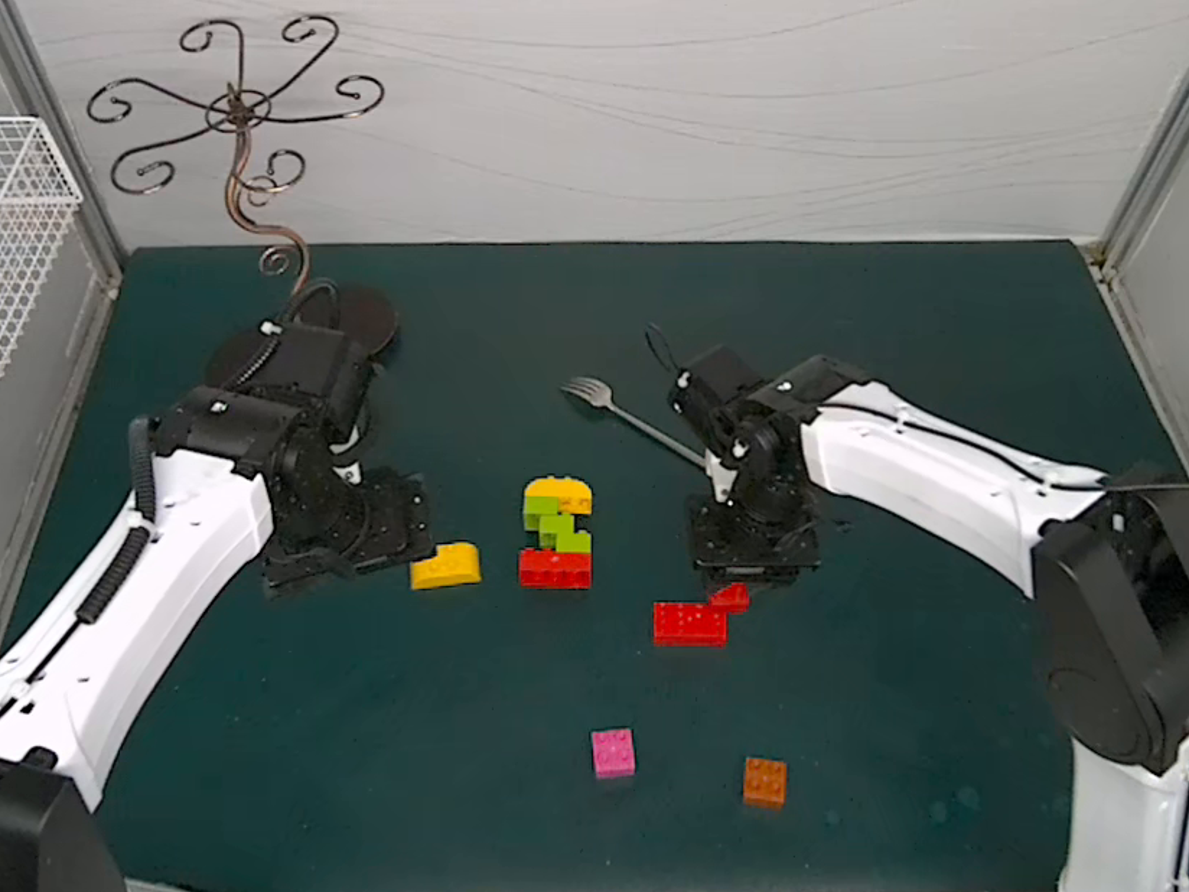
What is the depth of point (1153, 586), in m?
0.56
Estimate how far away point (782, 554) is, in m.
0.83
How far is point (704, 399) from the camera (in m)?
0.78
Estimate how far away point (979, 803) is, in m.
0.85
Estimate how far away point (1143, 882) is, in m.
0.60
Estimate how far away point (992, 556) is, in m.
0.57
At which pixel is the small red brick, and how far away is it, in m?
(543, 569), 0.959 m
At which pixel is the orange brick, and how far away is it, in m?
(765, 778), 0.841 m
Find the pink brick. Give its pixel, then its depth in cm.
(615, 752), 85.7 cm
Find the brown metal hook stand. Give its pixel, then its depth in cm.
(361, 324), 113.9 cm
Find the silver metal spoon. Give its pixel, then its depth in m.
(582, 387), 1.107 m
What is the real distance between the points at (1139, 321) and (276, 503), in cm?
107.7
